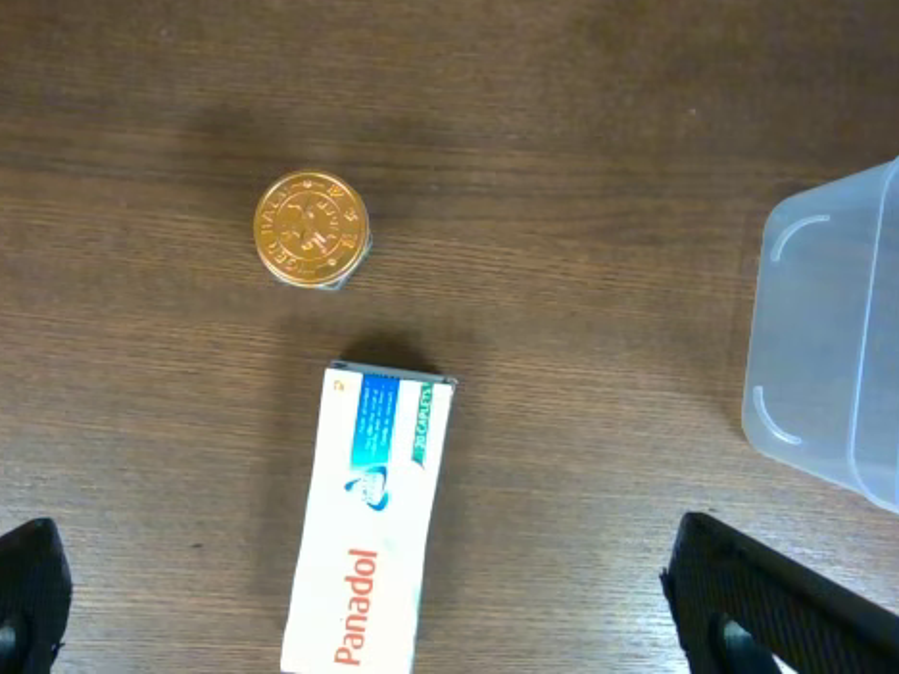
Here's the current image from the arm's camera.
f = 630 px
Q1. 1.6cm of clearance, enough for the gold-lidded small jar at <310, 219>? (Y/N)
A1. N

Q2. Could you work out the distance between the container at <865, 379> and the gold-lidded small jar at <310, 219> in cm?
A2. 19.1cm

